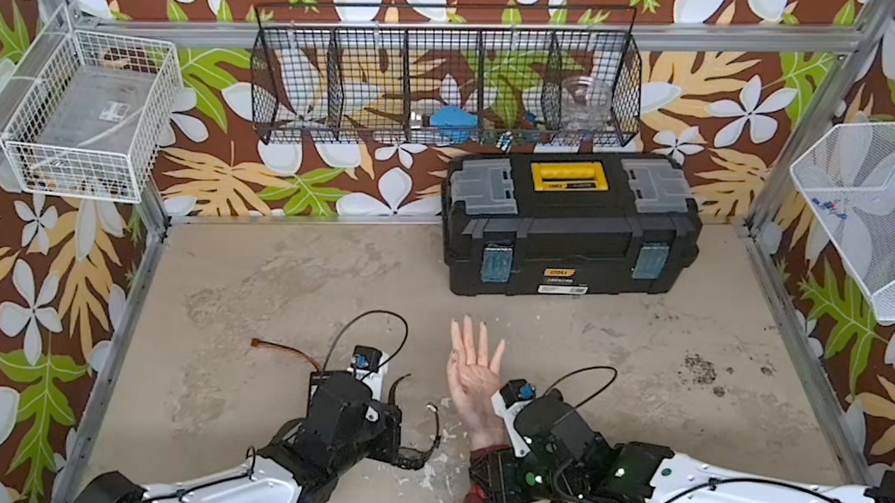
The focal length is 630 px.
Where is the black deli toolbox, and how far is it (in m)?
(518, 222), 0.986 m
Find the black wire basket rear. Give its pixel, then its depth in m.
(370, 77), 0.996 m
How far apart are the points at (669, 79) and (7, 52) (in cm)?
97.4
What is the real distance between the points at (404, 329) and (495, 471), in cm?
20.1
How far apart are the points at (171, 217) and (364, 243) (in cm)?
40.7
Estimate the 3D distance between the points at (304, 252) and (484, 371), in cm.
47.4
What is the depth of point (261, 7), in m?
0.923
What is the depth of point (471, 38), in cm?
94.0
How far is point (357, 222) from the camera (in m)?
1.259
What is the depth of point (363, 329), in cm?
108.0
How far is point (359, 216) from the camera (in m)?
1.274
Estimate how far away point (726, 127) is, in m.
1.114
